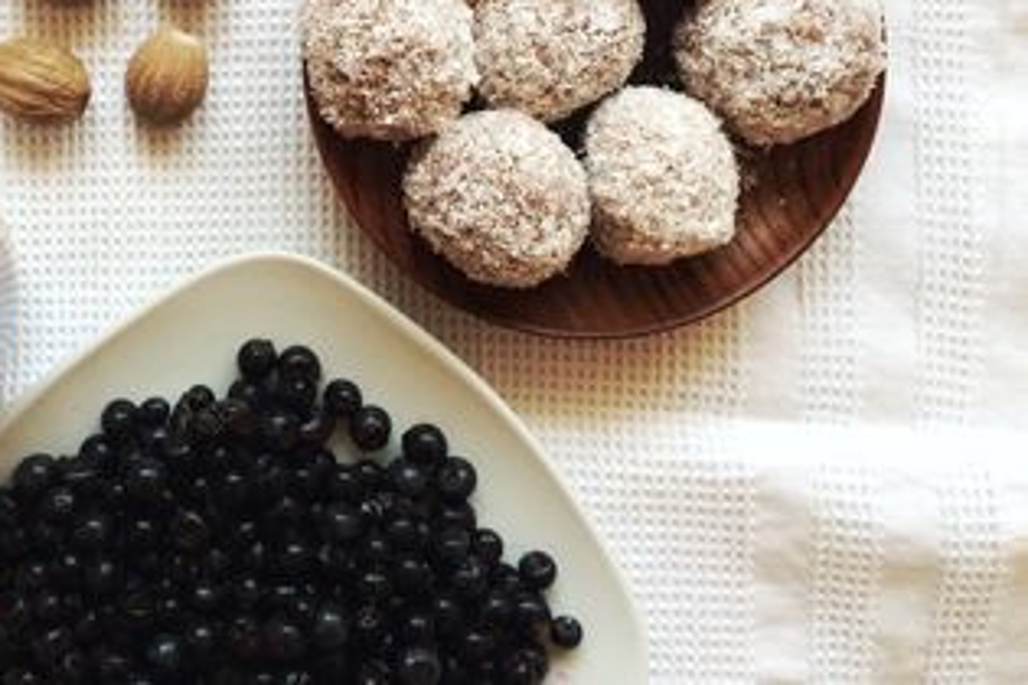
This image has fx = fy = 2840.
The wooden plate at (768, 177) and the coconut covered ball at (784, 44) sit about 3.3 cm from each other.
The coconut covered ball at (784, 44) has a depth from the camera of 57.4 cm.
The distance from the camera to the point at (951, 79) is 61.7 cm.
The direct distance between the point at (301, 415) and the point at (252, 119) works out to 6.8 cm.
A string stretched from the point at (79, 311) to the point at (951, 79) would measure 19.6 cm.
